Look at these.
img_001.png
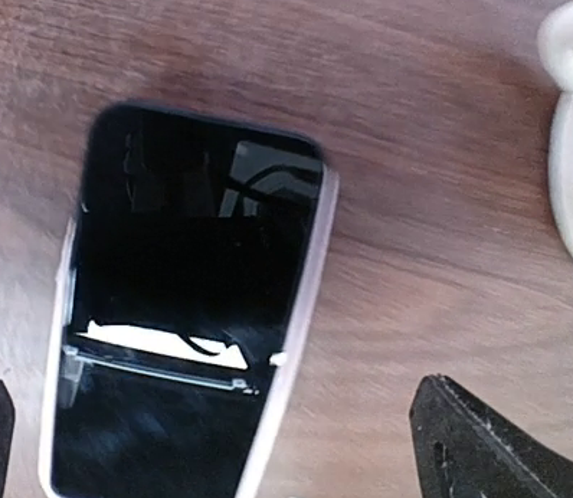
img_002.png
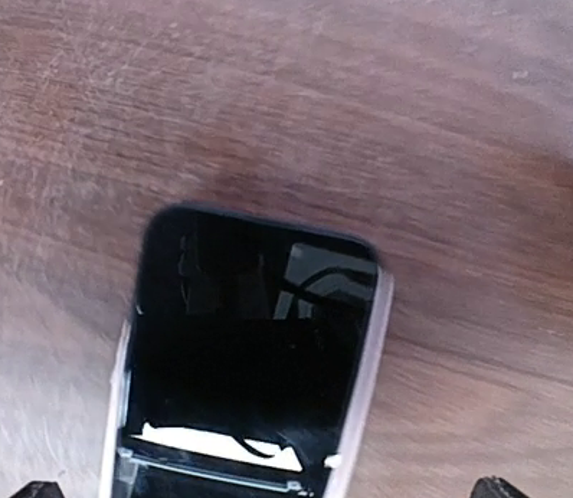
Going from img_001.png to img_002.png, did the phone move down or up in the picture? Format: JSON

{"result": "down"}

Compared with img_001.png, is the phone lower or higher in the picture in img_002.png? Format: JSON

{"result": "lower"}

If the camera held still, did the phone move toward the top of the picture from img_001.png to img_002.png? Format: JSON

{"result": "no"}

